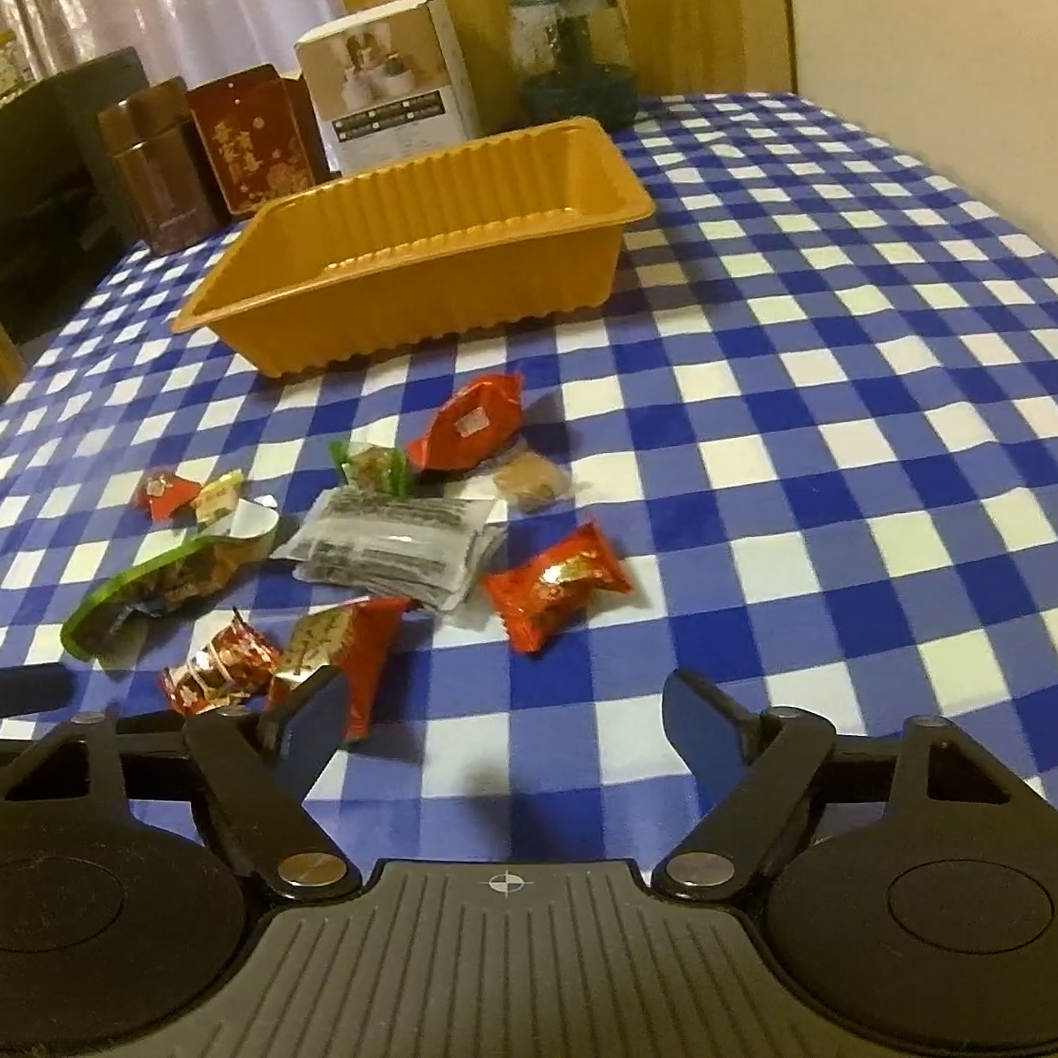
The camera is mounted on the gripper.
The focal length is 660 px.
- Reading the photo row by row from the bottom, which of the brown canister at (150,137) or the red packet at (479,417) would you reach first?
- The red packet
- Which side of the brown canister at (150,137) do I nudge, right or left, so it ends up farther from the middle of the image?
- Right
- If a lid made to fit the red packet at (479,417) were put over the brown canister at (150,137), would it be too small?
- Yes
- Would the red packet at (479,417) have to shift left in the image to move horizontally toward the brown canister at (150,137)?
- Yes
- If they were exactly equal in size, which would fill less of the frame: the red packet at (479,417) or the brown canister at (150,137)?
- The brown canister
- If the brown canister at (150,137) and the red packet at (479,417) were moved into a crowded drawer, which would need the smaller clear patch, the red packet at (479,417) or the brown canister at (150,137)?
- The red packet
